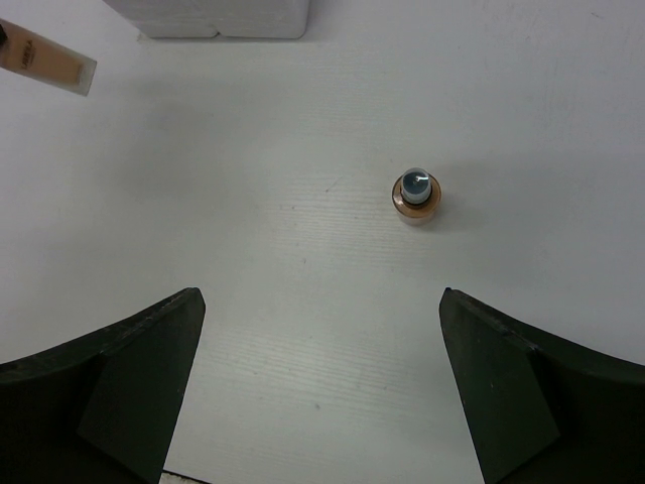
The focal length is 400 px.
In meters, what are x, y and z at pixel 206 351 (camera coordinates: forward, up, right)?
(0.386, -0.108, -0.110)

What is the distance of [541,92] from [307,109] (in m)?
0.203

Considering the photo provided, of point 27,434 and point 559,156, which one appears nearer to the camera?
point 27,434

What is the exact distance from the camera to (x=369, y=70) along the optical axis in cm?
36.5

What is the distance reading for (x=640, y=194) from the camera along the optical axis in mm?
307

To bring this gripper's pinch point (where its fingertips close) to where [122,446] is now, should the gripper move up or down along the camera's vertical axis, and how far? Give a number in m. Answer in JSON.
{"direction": "down", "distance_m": 0.027}

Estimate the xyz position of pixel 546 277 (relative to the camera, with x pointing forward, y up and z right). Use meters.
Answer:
(0.319, -0.030, 0.184)

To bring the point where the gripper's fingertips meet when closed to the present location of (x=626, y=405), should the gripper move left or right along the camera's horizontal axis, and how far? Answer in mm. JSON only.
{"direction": "right", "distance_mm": 44}

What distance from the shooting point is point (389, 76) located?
0.360 meters

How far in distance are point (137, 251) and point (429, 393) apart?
0.315 metres

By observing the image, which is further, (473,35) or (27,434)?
(473,35)

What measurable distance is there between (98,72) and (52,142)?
0.095 metres

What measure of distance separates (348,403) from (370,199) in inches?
7.20

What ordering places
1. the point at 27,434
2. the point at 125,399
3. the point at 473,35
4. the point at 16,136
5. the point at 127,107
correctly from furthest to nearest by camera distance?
1. the point at 16,136
2. the point at 127,107
3. the point at 473,35
4. the point at 125,399
5. the point at 27,434

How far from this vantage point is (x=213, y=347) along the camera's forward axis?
15.14 inches

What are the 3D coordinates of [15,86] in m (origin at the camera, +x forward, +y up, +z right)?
(0.465, 0.183, -0.359)

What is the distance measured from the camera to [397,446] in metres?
0.339

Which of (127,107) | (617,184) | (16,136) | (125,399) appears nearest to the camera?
(125,399)

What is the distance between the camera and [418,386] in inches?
13.29

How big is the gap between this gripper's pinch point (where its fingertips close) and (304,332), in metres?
0.224

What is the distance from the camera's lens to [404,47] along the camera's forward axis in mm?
359

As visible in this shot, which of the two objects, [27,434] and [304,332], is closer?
[27,434]

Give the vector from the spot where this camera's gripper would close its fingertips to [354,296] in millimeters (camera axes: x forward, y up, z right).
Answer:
(206, -30, 32)

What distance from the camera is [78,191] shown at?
1.423 ft

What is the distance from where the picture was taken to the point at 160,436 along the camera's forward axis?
0.366 feet

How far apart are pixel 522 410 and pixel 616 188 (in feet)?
1.001

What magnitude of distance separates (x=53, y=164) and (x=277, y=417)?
0.370 meters
